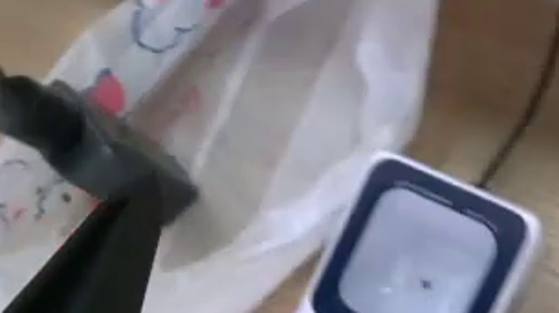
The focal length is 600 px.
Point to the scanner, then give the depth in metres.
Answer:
(415,275), 0.280 metres

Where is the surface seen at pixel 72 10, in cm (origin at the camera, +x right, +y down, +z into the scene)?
(-16.5, -11.7, 52.5)

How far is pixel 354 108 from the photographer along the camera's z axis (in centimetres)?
38.4

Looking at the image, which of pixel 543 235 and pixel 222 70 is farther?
pixel 222 70

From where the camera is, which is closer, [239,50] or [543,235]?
[543,235]

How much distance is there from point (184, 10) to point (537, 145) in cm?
24.5

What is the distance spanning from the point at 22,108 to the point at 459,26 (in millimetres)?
260

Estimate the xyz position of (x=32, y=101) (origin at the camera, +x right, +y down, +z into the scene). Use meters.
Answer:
(-0.120, -0.026, 0.315)

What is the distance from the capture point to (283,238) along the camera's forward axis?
0.34m

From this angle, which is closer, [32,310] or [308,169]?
[32,310]

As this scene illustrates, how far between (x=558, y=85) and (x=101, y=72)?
288 millimetres

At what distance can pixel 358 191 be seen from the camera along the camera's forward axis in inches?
11.89

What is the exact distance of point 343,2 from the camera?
413mm

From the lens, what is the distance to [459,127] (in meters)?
0.36

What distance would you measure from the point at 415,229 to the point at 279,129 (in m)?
0.15

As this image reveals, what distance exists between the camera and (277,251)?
335mm

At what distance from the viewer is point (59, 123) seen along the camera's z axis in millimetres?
327

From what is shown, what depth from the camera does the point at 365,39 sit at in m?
0.34
